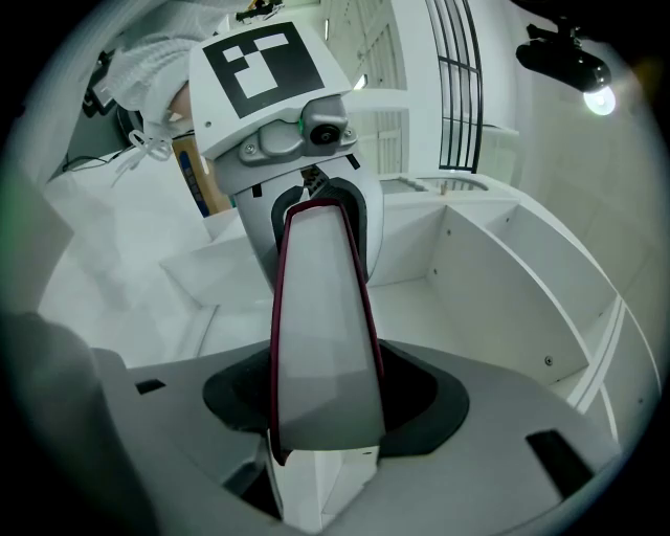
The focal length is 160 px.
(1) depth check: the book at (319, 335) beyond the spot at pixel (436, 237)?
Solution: nope
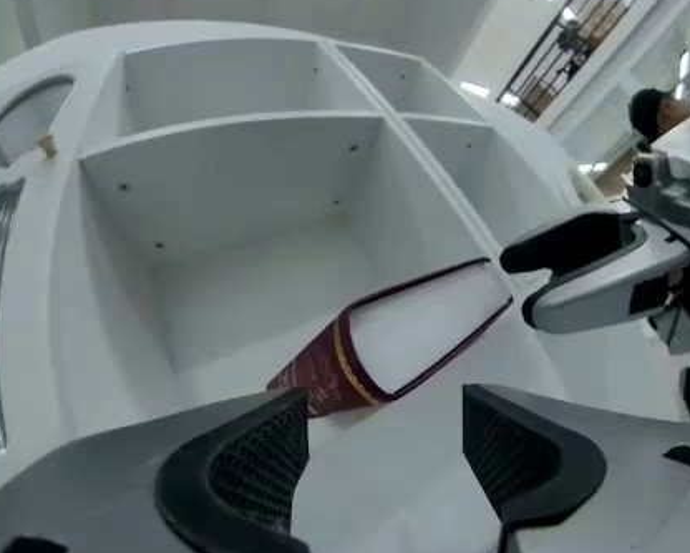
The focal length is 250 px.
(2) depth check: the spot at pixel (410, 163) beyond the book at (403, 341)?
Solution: yep
